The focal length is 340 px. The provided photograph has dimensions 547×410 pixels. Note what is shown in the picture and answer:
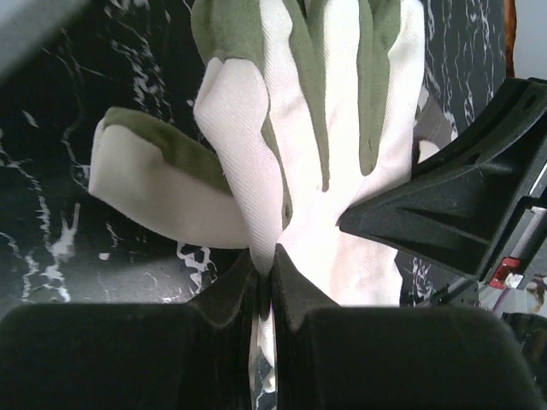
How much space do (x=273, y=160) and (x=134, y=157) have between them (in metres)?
0.051

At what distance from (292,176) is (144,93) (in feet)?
0.500

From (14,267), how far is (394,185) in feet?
0.762

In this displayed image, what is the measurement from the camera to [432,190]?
18.2 centimetres

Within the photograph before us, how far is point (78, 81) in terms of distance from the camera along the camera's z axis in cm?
21.0

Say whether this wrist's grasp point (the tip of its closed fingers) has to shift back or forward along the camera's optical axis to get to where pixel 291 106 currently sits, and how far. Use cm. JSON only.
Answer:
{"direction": "back", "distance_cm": 2.8}

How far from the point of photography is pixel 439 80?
430 millimetres

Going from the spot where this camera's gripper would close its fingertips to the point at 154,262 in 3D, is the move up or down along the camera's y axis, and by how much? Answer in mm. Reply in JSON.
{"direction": "down", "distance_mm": 22}

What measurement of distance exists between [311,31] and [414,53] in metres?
0.055

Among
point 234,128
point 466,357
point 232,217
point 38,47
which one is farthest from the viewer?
point 38,47

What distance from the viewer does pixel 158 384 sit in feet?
0.097

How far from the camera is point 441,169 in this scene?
180mm

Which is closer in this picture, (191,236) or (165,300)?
(191,236)

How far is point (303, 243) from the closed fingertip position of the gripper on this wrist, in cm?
4.2

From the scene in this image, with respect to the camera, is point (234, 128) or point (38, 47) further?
point (38, 47)

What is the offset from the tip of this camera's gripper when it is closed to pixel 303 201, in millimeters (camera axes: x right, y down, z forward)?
(17, -22, 1)

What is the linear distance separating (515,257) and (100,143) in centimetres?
19.8

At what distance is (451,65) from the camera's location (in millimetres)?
443

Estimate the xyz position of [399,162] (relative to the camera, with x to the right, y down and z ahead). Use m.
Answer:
(0.073, -0.025, 0.185)

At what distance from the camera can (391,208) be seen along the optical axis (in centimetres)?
19.4

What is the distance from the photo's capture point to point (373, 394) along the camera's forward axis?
2.9 centimetres

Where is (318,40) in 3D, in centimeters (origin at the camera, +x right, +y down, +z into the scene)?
(1.9, -6.3, 12.5)

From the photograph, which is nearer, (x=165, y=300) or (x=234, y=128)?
(x=234, y=128)

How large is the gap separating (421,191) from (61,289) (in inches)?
9.00

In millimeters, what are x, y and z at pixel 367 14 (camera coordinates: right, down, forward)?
(41, -80, 136)

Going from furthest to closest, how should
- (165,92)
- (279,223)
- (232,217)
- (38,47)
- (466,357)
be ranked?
(165,92) → (38,47) → (232,217) → (279,223) → (466,357)

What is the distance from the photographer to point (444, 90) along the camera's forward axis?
0.437 m
